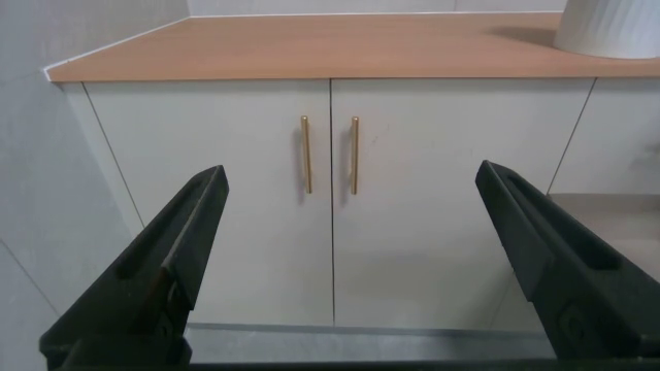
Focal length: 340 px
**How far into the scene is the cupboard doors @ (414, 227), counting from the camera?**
roughly 65.9 centimeters

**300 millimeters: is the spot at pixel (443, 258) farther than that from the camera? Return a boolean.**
true

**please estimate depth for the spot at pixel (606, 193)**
roughly 59.7 centimeters

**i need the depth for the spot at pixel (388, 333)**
roughly 93.8 centimeters

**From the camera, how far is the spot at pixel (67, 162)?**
roughly 54.4 centimeters

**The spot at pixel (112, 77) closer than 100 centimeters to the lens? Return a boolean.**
true

